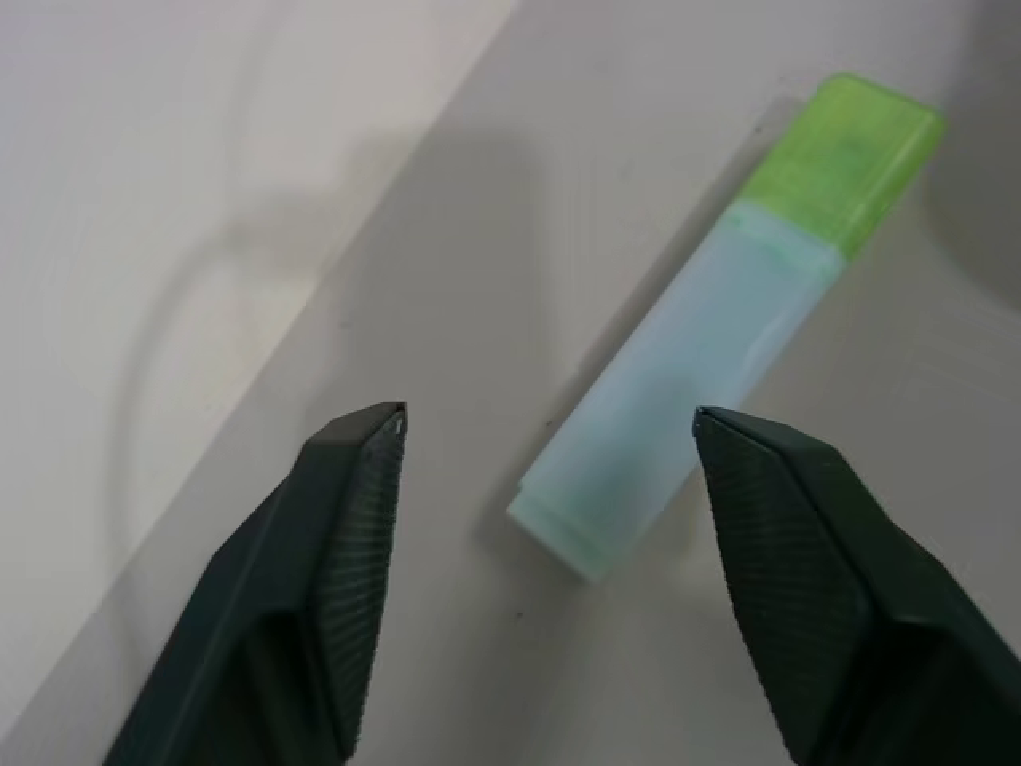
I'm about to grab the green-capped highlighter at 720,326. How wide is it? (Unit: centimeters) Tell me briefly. That'd be about 2.5 centimetres.
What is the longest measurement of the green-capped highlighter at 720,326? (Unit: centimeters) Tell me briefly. I'd put the green-capped highlighter at 720,326 at 10.7 centimetres.
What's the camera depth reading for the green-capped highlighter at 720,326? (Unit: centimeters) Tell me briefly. Approximately 11.7 centimetres.
